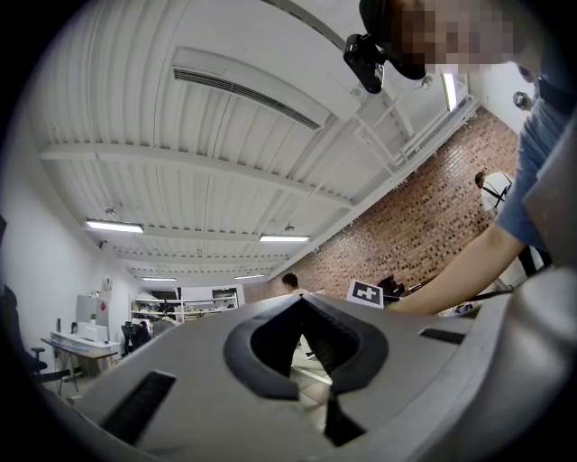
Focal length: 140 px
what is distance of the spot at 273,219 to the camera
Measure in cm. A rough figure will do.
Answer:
288
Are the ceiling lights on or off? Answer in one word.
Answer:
On
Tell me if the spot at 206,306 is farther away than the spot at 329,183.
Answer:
Yep
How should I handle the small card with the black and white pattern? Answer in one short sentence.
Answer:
Hold it by its edges and avoid bending it or covering the printed pattern.
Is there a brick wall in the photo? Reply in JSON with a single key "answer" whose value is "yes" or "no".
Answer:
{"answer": "yes"}
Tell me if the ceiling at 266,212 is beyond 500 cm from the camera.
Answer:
Nope
